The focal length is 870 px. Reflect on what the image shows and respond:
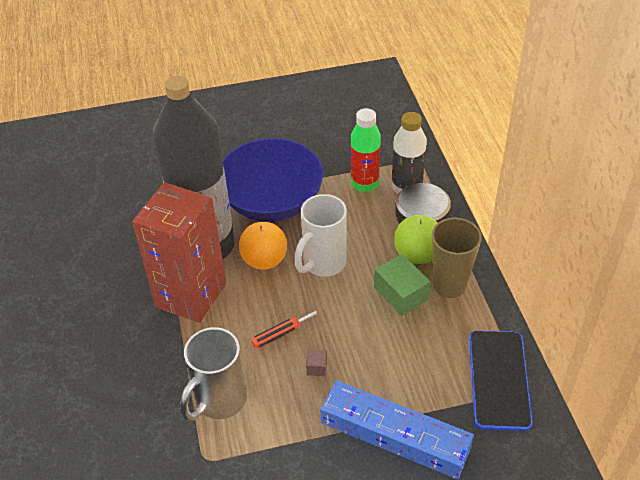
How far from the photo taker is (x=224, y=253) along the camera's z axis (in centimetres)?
132.0

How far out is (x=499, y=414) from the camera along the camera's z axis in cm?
112.5

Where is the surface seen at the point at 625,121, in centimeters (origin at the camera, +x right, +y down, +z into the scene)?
(48.9, -19.0, 138.8)

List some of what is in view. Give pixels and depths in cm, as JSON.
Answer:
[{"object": "cup", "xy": [452, 264], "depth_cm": 119.6}, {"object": "phone", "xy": [499, 381], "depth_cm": 115.8}]

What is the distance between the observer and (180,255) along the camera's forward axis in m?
1.137

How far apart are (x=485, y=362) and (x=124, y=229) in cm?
59.8

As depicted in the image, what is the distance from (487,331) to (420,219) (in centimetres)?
18.7

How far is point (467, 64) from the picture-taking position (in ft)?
10.020

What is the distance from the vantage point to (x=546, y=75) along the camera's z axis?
5.396ft

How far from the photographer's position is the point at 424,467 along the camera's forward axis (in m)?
1.089

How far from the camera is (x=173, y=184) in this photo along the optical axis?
119.9 centimetres

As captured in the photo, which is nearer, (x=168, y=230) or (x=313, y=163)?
(x=168, y=230)

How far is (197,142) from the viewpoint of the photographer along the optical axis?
1.146 m

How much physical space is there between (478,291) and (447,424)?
0.252 m

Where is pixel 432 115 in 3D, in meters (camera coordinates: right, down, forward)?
(0.373, -0.413, 2.876)

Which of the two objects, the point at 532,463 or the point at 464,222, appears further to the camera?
the point at 464,222

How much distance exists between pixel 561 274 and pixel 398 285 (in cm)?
64.8
